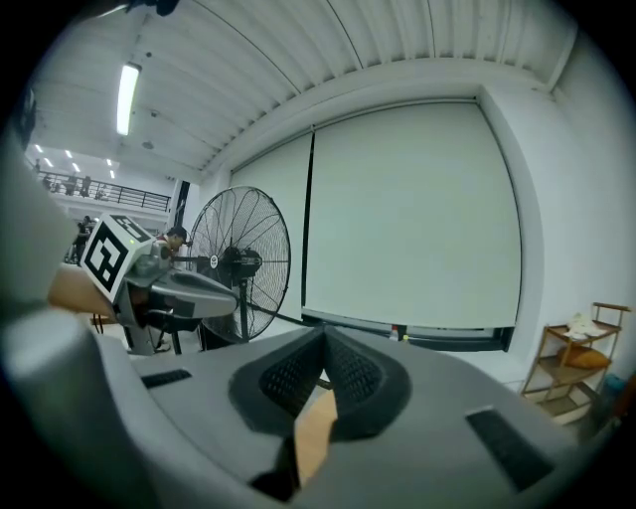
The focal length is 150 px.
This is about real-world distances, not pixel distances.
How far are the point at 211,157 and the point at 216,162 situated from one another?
0.341 m

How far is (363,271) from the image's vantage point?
113.0 centimetres

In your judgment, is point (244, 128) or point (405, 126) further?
point (244, 128)

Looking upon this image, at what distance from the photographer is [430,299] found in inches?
34.86

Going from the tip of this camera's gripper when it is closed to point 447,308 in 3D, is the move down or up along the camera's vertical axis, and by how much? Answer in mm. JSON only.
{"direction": "down", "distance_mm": 322}

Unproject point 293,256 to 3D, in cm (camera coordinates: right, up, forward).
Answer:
(-26.9, -2.8, 144.9)

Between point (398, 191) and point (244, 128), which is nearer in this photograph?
point (398, 191)

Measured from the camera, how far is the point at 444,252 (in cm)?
86.2

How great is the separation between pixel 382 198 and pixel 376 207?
0.086 meters

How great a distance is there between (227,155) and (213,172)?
2.278ft

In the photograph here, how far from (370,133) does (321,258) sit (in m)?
1.264

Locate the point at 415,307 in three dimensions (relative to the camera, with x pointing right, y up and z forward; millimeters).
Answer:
(668, -378, 930)

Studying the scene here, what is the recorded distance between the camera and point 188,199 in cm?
328.3

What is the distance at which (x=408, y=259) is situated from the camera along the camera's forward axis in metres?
0.978

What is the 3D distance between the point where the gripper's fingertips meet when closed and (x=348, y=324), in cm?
144.4

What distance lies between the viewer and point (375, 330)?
48.83 inches

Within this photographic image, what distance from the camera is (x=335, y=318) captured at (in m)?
1.438

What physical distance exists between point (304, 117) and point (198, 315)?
6.626 ft

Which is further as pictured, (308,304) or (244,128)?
(244,128)

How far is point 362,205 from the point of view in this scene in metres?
1.164

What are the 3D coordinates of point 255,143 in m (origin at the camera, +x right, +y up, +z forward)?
(-0.923, 1.563, 1.749)

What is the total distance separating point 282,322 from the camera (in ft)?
5.070

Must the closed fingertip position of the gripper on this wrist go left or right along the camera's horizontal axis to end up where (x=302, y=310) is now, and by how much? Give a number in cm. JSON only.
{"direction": "left", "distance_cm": 17.0}

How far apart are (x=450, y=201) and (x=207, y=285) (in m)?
1.330

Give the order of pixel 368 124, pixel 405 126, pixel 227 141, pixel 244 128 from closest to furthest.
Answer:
pixel 405 126, pixel 368 124, pixel 244 128, pixel 227 141

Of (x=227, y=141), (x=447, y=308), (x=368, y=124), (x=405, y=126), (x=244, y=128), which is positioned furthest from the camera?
(x=227, y=141)

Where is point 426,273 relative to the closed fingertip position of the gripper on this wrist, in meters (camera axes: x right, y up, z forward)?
(0.737, -0.083, 0.807)
